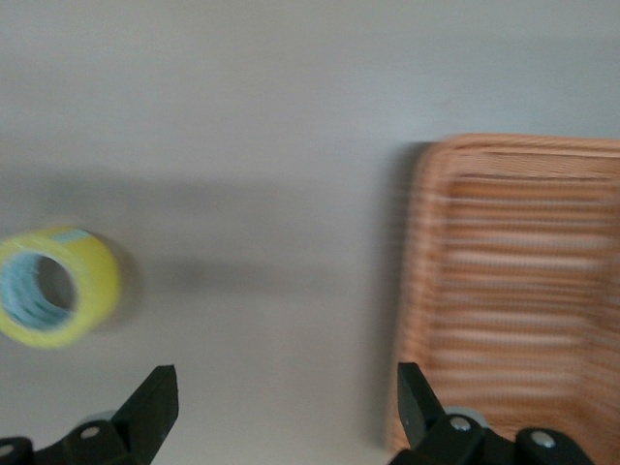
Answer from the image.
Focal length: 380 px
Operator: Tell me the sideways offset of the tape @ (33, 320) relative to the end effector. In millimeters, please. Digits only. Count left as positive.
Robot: 262
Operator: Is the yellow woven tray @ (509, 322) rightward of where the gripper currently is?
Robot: Yes
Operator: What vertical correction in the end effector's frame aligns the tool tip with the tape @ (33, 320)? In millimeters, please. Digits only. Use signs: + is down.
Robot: 48
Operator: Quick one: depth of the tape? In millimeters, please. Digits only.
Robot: 366
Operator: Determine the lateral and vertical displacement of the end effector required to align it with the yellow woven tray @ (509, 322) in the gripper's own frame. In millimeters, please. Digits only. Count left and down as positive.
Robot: (-219, 59)
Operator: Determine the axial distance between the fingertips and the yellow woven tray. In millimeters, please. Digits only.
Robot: 219
